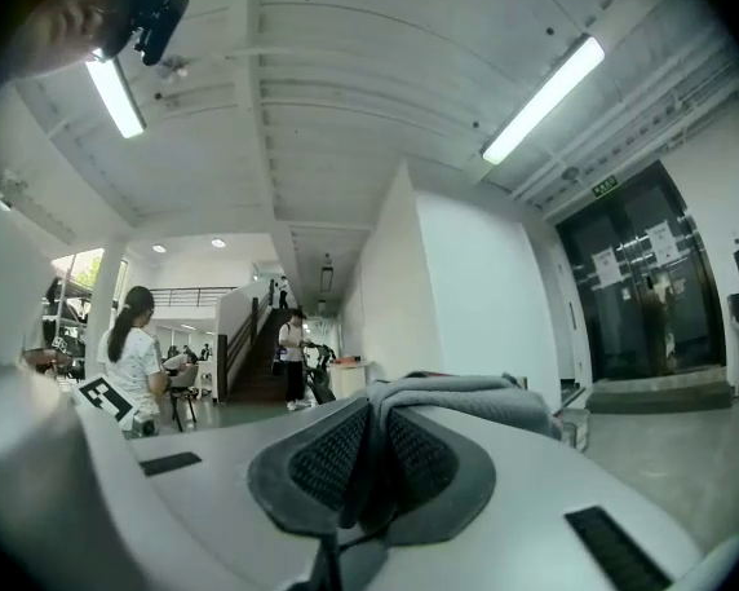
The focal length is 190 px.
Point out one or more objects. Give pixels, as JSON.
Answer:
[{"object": "cloth", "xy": [461, 392]}]

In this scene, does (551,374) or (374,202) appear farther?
(374,202)

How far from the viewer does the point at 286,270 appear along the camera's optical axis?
3505 mm

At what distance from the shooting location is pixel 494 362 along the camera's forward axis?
1222 millimetres

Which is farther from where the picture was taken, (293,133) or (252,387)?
(252,387)

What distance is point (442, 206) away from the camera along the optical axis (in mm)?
1537

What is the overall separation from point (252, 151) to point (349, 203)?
4.068ft

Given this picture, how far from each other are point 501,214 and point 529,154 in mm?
753

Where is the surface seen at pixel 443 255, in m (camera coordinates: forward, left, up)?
(1.372, -0.546, 0.299)

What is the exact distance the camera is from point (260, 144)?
4.064 feet

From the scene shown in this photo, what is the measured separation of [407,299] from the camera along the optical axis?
63.79 inches

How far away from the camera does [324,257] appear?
3.58m

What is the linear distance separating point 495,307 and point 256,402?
418.6 cm

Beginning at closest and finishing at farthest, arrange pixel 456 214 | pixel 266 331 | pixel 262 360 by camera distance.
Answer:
pixel 456 214, pixel 262 360, pixel 266 331

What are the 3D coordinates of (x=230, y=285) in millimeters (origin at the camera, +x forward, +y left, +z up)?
(7416, 5958, 482)

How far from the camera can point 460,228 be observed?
151.7 centimetres

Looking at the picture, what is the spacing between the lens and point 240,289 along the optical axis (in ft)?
15.55

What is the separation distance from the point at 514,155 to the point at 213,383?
19.365 feet
